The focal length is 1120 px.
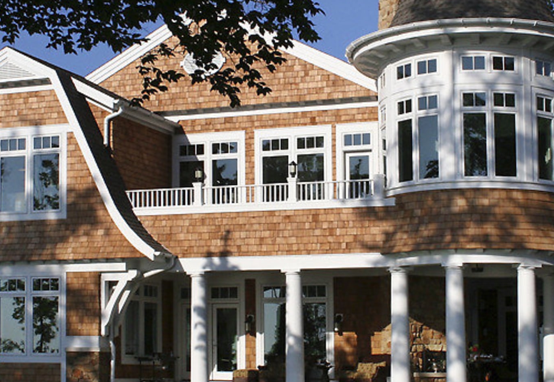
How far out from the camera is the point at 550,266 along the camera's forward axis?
19.6 meters

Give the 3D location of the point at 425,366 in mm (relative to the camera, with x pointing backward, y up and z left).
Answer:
(-21807, -3421, -2897)

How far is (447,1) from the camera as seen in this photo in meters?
20.0

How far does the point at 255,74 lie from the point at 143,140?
44.6 feet

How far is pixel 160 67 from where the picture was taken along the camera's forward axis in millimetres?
22963

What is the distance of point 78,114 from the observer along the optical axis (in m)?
22.2

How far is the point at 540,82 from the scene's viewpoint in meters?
19.7

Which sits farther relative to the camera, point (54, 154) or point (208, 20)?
point (54, 154)

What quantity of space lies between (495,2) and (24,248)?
10328 millimetres

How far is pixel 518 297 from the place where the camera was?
19.4 metres

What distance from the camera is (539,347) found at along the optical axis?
74.8 ft

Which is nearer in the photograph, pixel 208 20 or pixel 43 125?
pixel 208 20

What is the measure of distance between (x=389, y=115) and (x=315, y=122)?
12.8 ft

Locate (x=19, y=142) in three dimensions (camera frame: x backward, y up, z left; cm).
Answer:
(-2280, 98, 522)

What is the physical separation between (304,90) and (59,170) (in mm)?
5485

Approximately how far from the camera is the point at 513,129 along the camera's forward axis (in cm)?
1933

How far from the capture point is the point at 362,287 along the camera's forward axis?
23.7m

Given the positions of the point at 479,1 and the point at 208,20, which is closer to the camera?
the point at 208,20

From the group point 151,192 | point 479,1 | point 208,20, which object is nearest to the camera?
point 208,20

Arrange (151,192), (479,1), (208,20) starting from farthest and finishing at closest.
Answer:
1. (151,192)
2. (479,1)
3. (208,20)

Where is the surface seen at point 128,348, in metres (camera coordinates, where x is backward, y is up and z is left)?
(-23.18, -3.23, 3.04)

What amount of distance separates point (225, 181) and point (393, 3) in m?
5.41

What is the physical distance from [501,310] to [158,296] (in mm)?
7444
